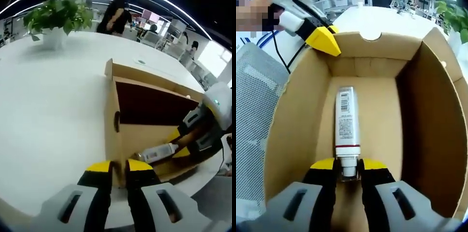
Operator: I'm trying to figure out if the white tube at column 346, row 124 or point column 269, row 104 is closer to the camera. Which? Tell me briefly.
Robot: the white tube at column 346, row 124
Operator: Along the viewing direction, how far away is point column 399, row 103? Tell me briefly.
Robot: 14.9 cm or so.
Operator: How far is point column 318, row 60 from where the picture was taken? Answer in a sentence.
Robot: It's roughly 12.4 cm from the lens.
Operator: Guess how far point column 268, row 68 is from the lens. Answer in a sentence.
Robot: That's 15.3 cm.
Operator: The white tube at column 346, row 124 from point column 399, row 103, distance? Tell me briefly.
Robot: Best guess: 9.3 cm.
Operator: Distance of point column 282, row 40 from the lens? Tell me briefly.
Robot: 111.8 cm.
